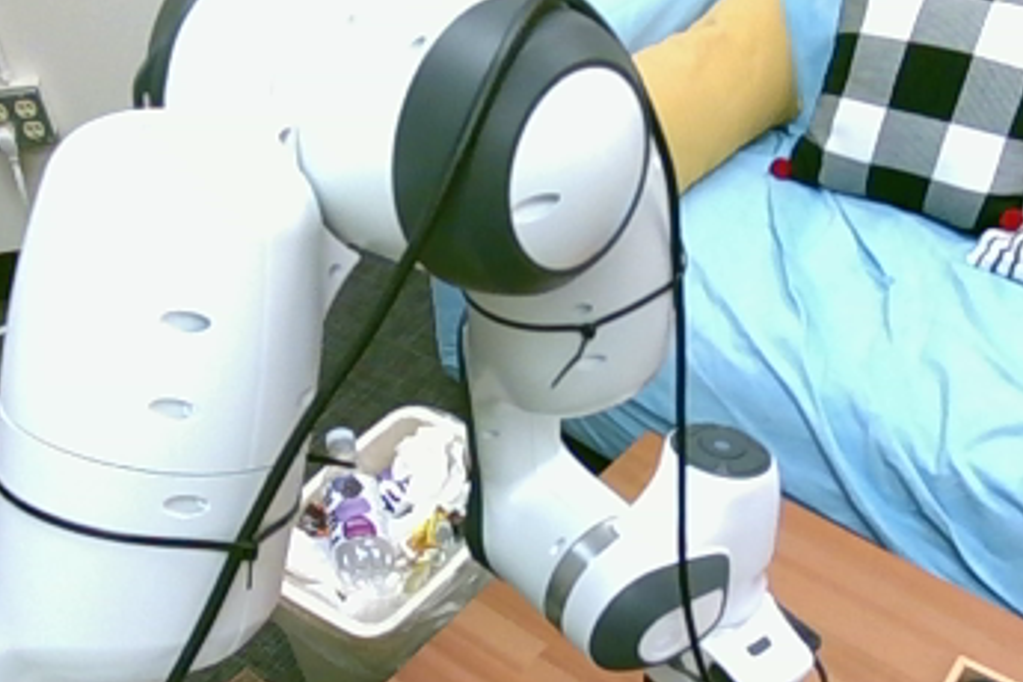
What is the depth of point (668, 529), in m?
0.740
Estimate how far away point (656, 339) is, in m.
0.562
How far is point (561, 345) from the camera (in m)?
0.561
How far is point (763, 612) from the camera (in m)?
0.847
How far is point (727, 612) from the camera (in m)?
0.769
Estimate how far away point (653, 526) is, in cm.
74.2
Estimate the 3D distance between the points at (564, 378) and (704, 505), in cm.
20.2
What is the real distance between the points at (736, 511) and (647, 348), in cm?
22.4
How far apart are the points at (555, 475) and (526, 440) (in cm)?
6.2
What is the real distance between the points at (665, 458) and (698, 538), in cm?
6.2
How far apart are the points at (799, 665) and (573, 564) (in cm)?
19.6
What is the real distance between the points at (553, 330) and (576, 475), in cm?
24.8
